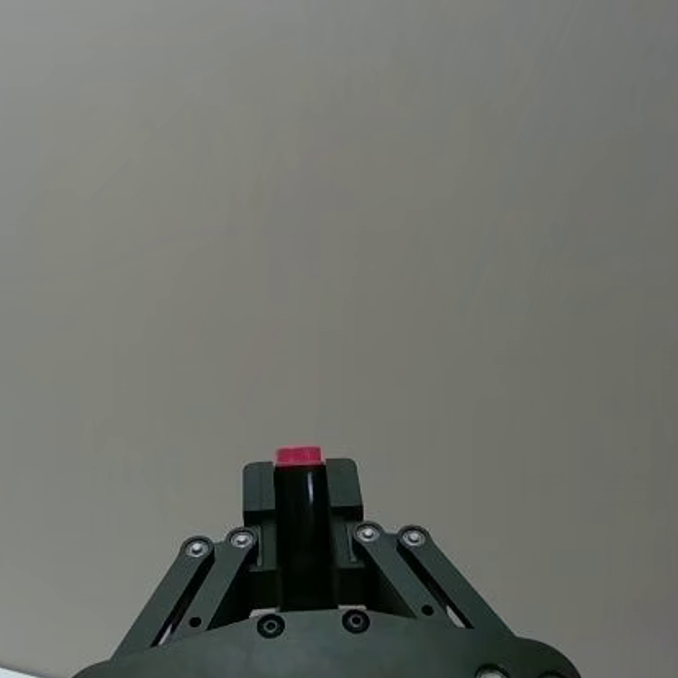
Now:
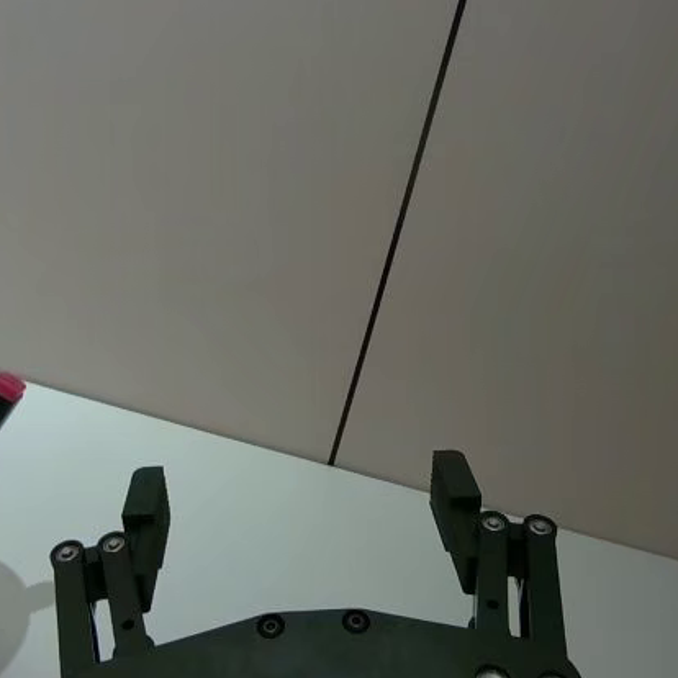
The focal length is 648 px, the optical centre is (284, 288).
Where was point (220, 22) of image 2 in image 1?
[456, 302]
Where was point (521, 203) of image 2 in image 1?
out of view
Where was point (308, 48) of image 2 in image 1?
[576, 319]
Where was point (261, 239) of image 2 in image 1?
[536, 550]
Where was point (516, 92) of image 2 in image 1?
out of view
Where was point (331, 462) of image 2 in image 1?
out of view
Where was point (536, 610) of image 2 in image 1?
on the gripper
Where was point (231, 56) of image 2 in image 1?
[474, 339]
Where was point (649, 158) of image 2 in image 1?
out of view
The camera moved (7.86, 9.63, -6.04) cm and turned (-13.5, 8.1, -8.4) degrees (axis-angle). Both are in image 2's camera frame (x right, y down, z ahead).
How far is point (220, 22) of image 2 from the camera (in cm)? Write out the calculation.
Match in image 1: (456, 302)
Lens distortion: small
Corrected for the turn = (456, 302) rotated by (13.5, -8.1, 8.4) degrees = (370, 168)
Disparity in x = 370 - 220 = 150 px
Pixels from centre = 370 - 284 = 86 px
Depth = (focal length · move right - pixels from centre · move ahead) / disparity = (648 · 7.86 - 86 · (-6.04)) / 150 = (5093.28 - (-519.44)) / 150 = 5612.72 / 150 = 37.4 cm
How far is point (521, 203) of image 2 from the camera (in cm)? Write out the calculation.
Match in image 1: out of view, so can't triangulate
Depth ≈ 37.2 cm
